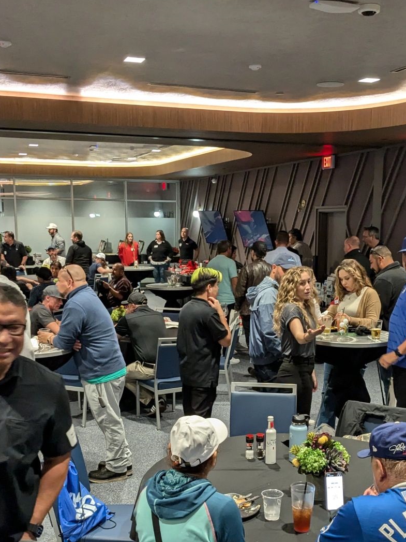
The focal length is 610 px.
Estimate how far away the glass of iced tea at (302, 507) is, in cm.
244.7
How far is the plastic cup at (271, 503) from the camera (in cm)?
258.0
